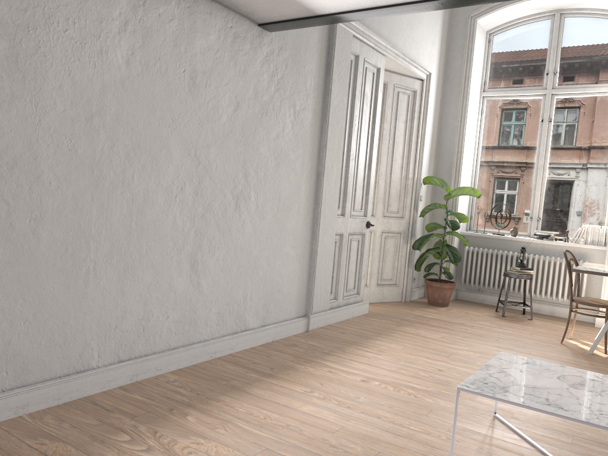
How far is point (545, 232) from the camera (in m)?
6.779
